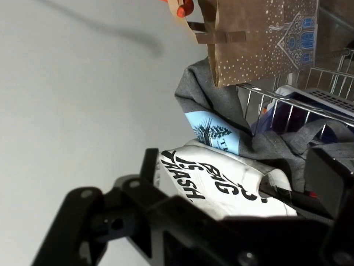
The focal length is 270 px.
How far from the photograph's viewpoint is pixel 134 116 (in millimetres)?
897

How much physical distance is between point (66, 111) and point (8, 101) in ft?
0.450

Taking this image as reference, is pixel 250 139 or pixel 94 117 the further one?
pixel 94 117

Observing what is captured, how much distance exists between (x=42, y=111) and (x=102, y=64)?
20.8 cm

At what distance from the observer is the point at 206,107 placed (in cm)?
52.2

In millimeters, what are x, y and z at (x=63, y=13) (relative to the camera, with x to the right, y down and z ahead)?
(-285, -299, 688)

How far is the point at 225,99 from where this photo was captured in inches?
20.14

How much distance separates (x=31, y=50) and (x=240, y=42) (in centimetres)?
50.0

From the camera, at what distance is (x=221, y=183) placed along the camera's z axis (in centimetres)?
57.4

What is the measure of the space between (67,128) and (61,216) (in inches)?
28.53

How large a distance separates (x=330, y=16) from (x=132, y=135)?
36.75 inches

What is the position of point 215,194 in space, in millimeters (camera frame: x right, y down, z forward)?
(90, 142, 627)

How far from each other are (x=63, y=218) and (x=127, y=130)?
80.7cm

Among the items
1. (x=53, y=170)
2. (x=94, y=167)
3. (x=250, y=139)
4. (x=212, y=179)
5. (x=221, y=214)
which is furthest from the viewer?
(x=94, y=167)

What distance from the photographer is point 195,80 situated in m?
0.519

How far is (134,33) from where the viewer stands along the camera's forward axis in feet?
2.686

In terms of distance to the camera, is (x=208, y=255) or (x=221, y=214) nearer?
(x=208, y=255)

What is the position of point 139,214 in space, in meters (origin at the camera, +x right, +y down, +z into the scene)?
(-0.014, 0.031, 0.104)

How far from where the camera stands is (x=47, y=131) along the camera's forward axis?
73.6 cm

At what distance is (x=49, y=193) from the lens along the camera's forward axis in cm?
77.9

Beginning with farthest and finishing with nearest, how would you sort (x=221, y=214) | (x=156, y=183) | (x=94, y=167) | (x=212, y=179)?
(x=94, y=167), (x=221, y=214), (x=212, y=179), (x=156, y=183)

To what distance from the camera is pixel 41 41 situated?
674 millimetres

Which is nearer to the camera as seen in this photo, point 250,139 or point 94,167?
point 250,139
